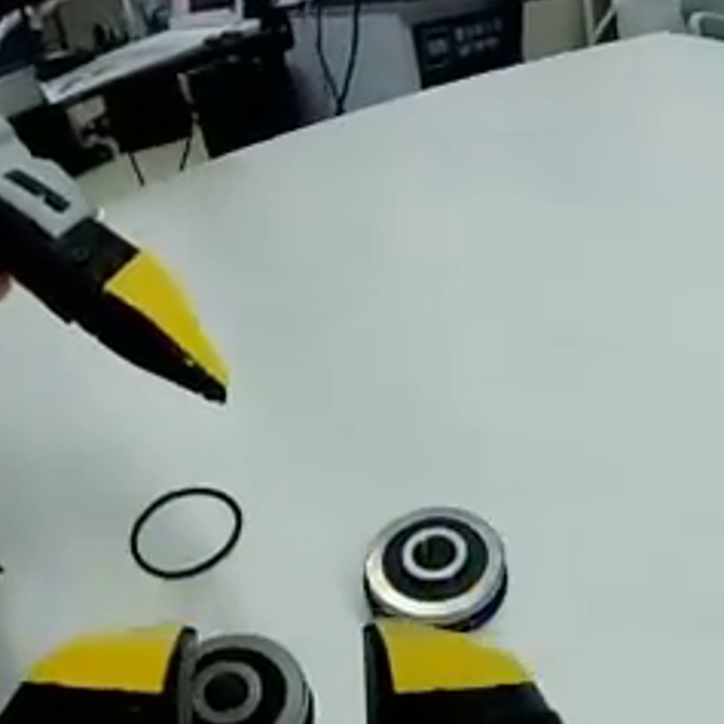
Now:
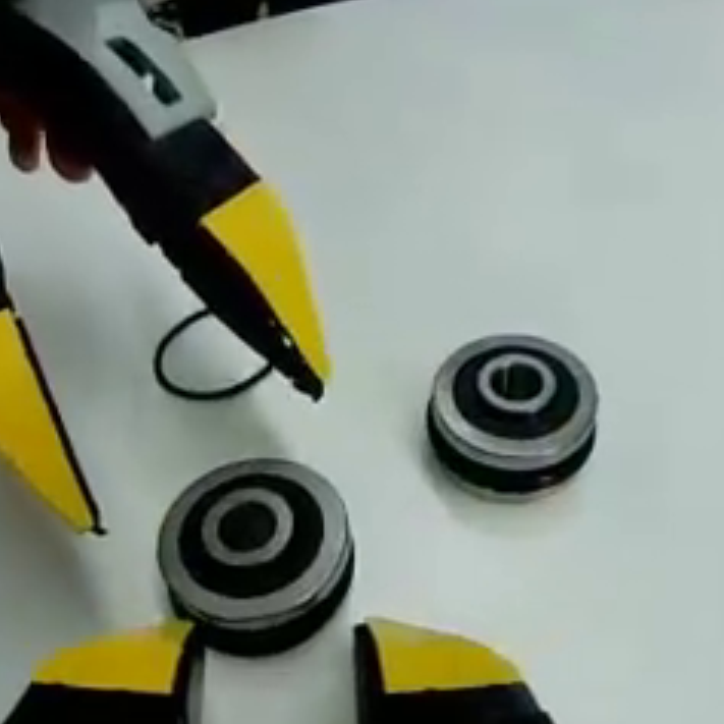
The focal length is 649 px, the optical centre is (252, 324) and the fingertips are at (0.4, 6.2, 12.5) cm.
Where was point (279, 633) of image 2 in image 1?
out of view
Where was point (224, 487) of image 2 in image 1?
[205, 659]
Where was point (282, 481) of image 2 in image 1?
[250, 653]
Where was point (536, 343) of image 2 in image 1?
[451, 517]
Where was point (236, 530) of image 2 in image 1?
[218, 694]
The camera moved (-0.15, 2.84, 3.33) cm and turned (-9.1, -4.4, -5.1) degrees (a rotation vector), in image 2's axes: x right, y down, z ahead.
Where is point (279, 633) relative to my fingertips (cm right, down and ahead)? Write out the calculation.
In image 1: out of view, so can't triangulate
Depth ≈ 12.2 cm
Right of the camera ≈ 0.5 cm
Down from the camera ≈ 6.3 cm
Offset = (right, down, depth) − fingertips = (0.5, 6.3, 12.2) − (0.4, 6.2, 12.5) = (0.1, 0.1, -0.3) cm
Between the fingers? yes
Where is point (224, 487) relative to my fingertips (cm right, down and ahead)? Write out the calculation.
In image 1: (205, 659)
Lens distortion: too large to triangulate
Depth ≈ 14.4 cm
Right of the camera = (x − centre x) × depth ÷ focal length = (224 − 252) × 14.4 ÷ 649 = -0.6 cm
Down from the camera = (y − centre y) × depth ÷ focal length = (487 − 324) × 14.4 ÷ 649 = 3.6 cm
Offset = (right, down, depth) − fingertips = (-0.6, 3.6, 14.4) − (0.4, 6.2, 12.5) = (-1.0, -2.6, 1.9) cm
Between the fingers? no
